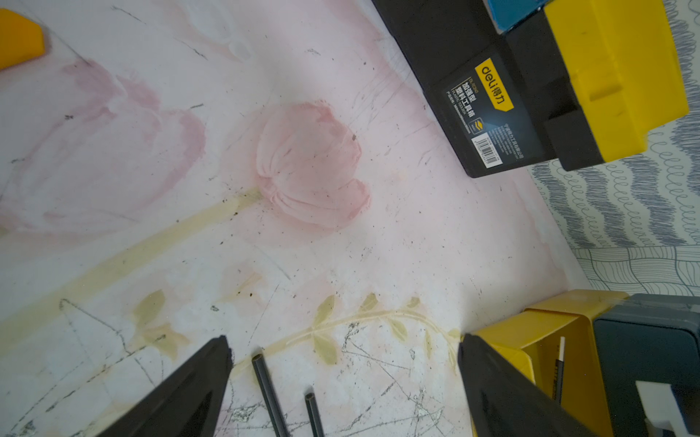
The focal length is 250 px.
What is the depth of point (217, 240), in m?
0.17
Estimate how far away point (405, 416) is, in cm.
22.5
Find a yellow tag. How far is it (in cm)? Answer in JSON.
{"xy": [487, 71], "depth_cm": 25.1}
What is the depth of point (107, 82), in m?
0.15
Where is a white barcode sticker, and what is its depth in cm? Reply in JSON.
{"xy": [482, 141], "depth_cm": 29.5}
